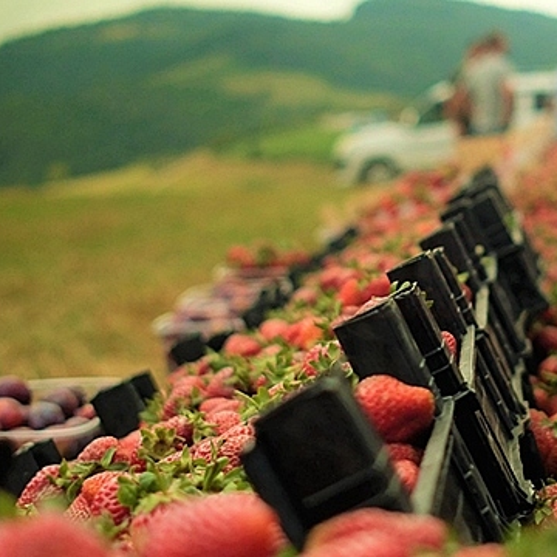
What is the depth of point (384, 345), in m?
1.05
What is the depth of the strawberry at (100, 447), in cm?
119.7
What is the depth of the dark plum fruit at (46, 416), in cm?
144.9
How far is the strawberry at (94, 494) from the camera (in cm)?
105.6
